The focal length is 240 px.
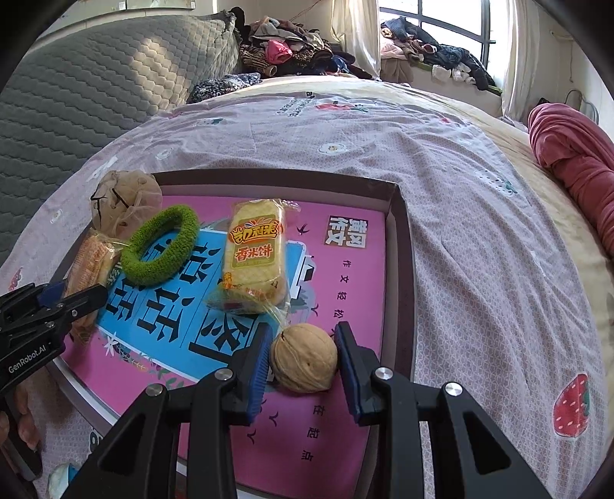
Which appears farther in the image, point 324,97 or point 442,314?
point 324,97

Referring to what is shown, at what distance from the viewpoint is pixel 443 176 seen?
0.737ft

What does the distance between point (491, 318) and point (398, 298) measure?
7.5cm

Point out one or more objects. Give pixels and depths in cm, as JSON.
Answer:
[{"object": "walnut", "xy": [303, 358], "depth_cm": 9.8}, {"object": "strawberry-print bedsheet", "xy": [479, 250], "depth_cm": 16.3}]

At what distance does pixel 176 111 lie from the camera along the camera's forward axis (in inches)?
20.56

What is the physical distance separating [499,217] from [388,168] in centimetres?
13.8

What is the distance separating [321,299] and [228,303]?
0.056 meters

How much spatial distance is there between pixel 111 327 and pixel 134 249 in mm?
69

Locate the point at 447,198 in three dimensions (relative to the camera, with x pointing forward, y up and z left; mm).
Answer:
(203, 72, -146)

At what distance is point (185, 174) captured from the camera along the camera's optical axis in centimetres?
21.1

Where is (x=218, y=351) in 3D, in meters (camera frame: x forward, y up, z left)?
(0.127, -0.049, 0.051)

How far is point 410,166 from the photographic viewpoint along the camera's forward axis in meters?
0.234

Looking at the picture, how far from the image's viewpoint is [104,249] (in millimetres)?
141

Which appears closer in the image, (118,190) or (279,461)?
(279,461)

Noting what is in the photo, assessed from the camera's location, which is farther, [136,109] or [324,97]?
[136,109]

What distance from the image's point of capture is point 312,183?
192 mm

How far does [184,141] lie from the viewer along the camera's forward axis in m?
0.324

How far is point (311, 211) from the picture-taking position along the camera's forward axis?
0.634 ft
